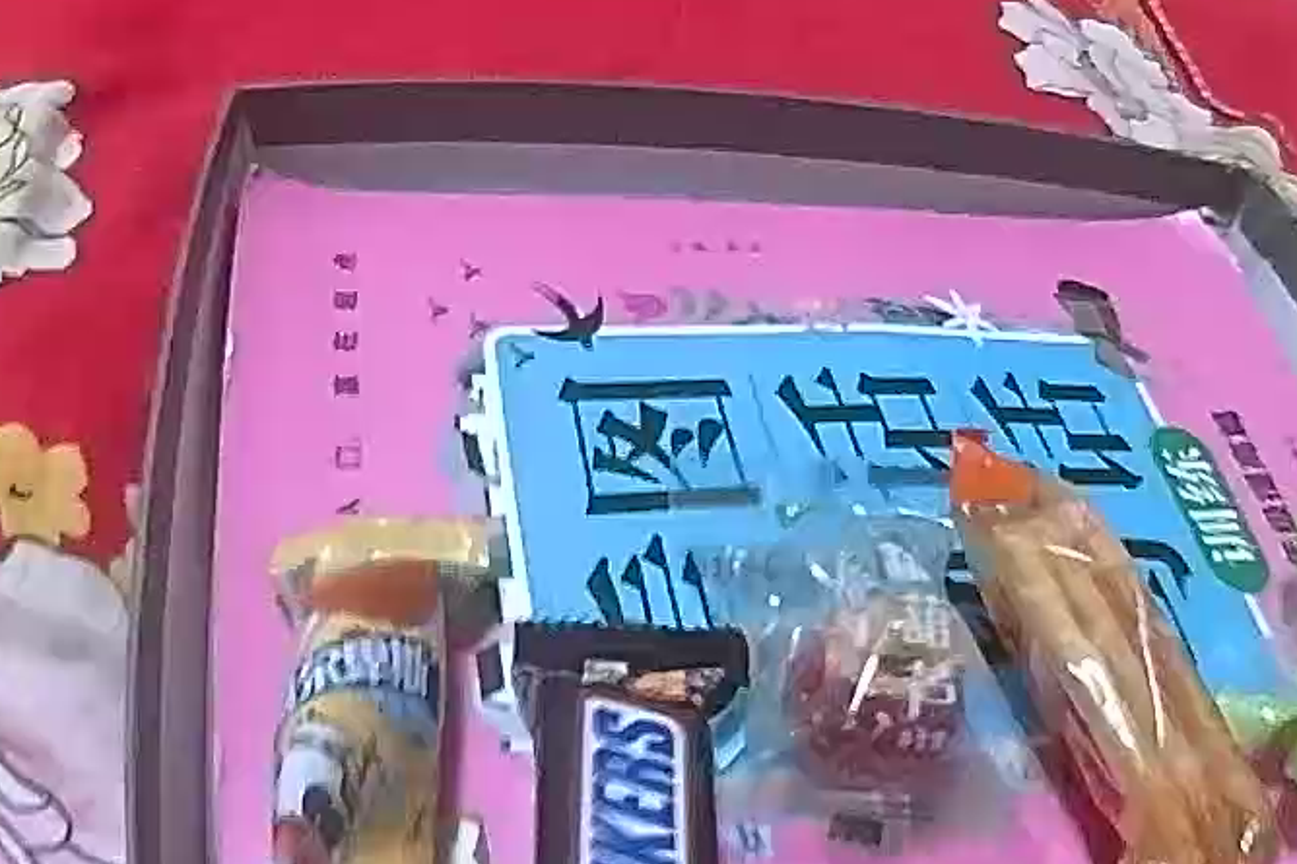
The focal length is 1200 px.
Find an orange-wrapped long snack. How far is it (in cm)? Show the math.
Position in the image: (1119, 692)
Opposite edges: (1038, 720), (1185, 648)
Apparent size = √((1185 − 1038)² + (720 − 648)²) = 164 px
Actual size ≈ 2.9 cm
Distance from the camera = focal length × actual size ÷ apparent size = 1200 × 2.9 ÷ 164 = 21.2 cm
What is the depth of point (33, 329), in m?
0.213
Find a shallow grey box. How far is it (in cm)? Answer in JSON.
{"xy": [173, 517], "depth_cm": 19.4}
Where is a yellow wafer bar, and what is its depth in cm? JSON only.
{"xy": [358, 731], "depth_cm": 16.6}
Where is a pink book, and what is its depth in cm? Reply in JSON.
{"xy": [358, 323], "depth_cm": 25.1}
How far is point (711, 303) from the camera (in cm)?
28.1
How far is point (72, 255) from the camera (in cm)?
23.9
